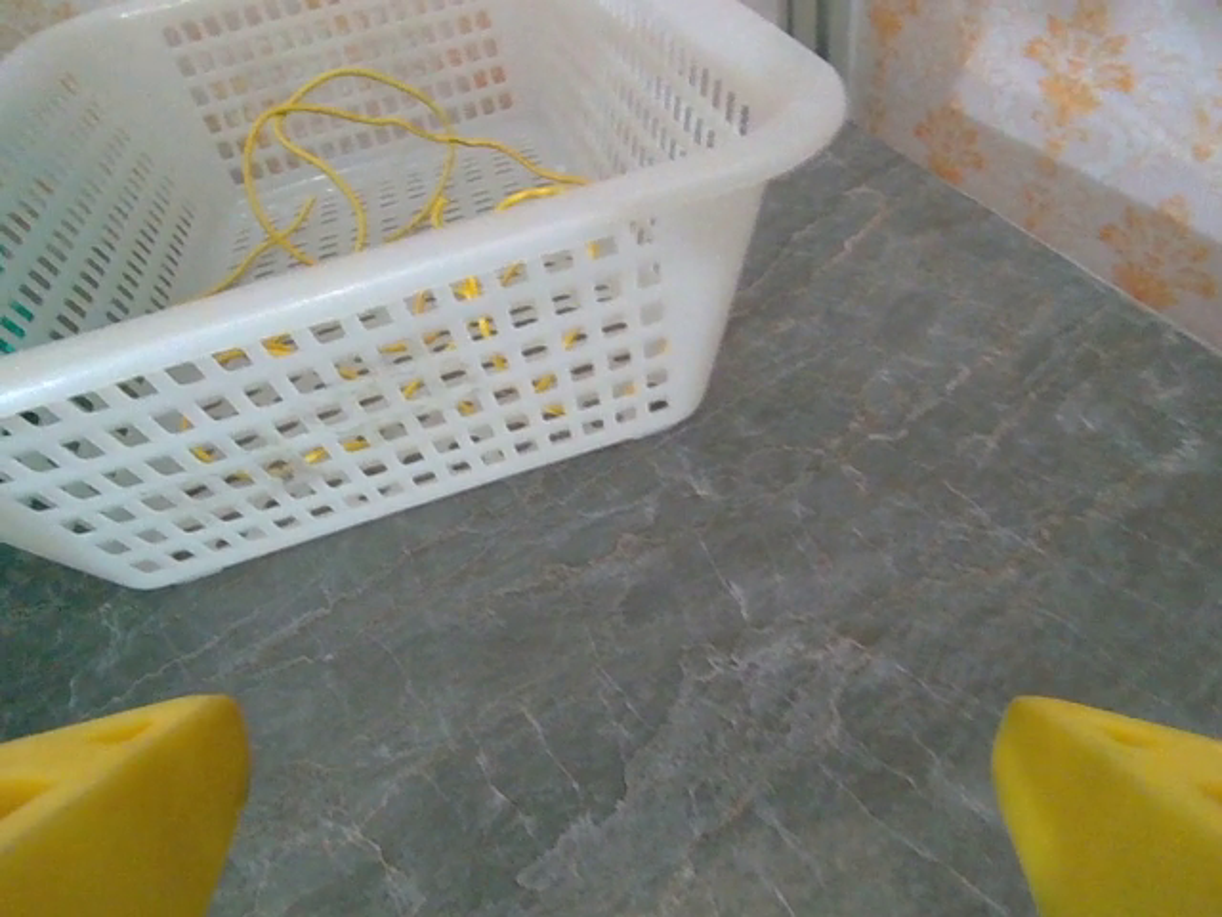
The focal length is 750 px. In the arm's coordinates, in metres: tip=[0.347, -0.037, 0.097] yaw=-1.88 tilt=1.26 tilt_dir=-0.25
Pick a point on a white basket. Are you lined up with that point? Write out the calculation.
White basket: pixel (167, 457)
Going straight down, the gripper lands at: (697, 914)
Error right in the image ~ -0.116 m
Error up in the image ~ 0.088 m
Image right, in the arm's axes = (cos(yaw), sin(yaw)) = (cos(-1.88), sin(-1.88)) = (-0.304, -0.953)
Image up, in the arm's axes = (-sin(yaw), cos(yaw)) = (0.953, -0.304)
Move = error right * image right + error up * image up = -0.116 * (-0.304, -0.953) + 0.088 * (0.953, -0.304) = (0.119, 0.084) m
Goal = tip + move = (0.347, -0.037) + (0.119, 0.084) = (0.466, 0.047) m
Length of the move = sqrt(0.119**2 + 0.084**2) = 0.146 m
Lined up (within 0.02 m)? 0.146 >= 0.02, so no
